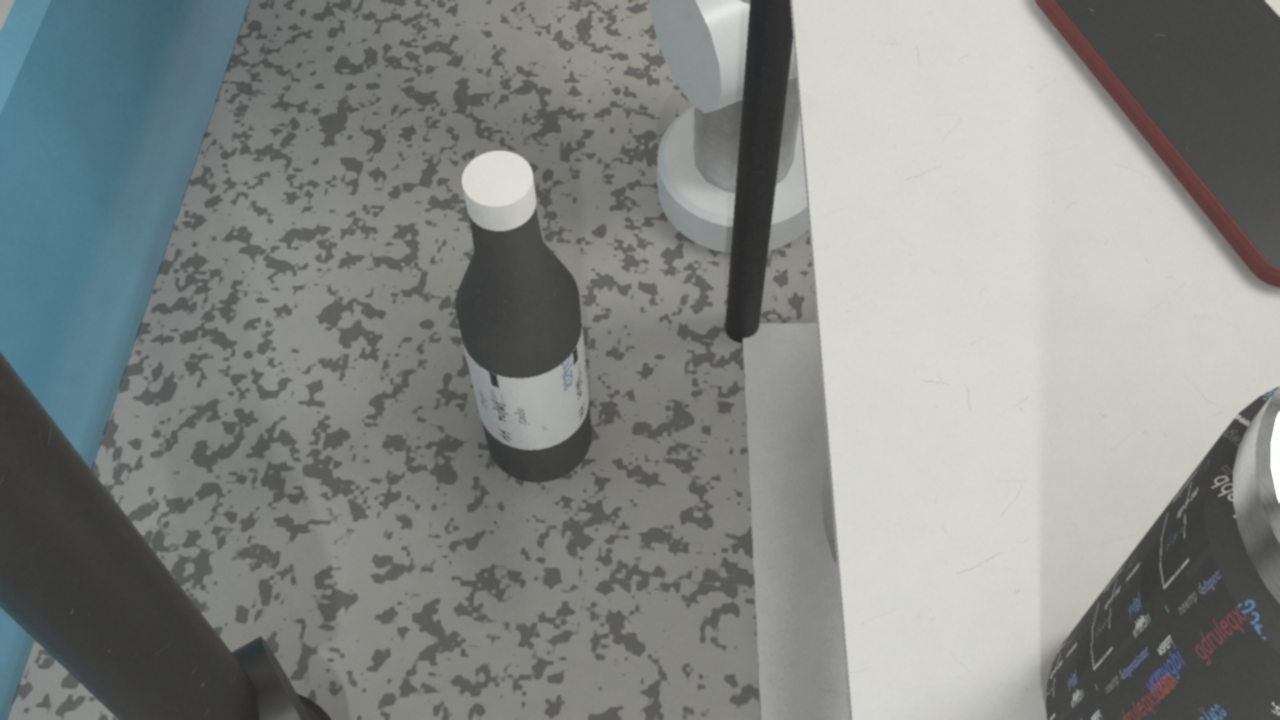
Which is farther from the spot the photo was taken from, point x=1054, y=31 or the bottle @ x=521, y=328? The bottle @ x=521, y=328
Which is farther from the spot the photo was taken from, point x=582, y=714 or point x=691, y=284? Point x=691, y=284
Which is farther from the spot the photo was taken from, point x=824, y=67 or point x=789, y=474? Point x=789, y=474
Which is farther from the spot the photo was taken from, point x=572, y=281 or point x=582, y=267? Point x=582, y=267
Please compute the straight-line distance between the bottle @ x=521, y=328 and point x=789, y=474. 7.9in
